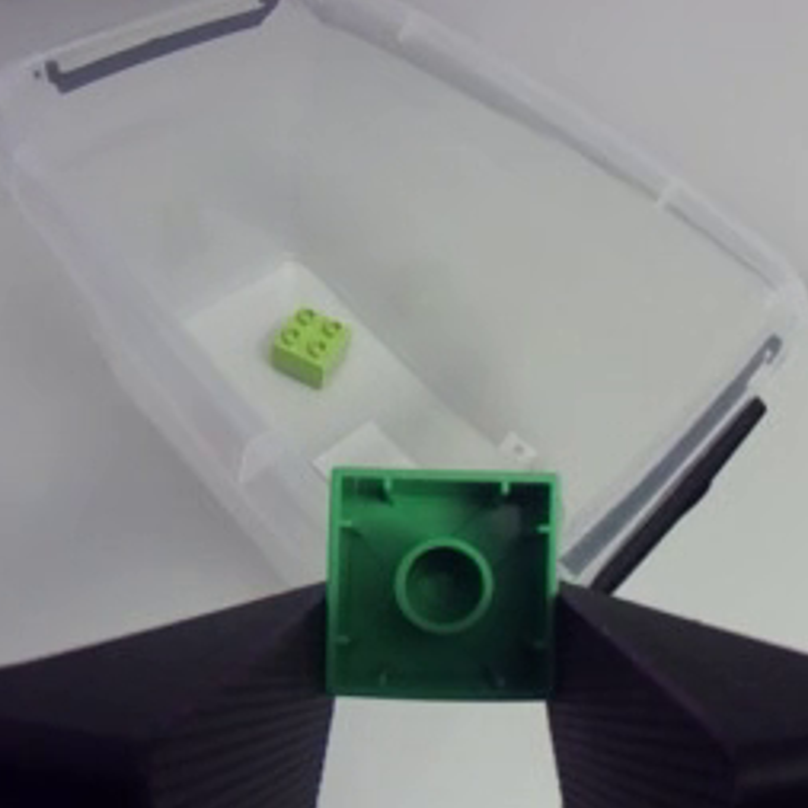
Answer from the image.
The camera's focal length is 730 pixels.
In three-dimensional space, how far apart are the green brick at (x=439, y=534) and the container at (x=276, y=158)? Going straight from the green brick at (x=439, y=534) to the container at (x=276, y=158) covers 12.8 inches.
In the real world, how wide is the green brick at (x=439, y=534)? For the green brick at (x=439, y=534), the width is 1.2 inches.
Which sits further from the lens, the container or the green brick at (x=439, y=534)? From the camera's viewpoint, the farther of the green brick at (x=439, y=534) and the container is the container.
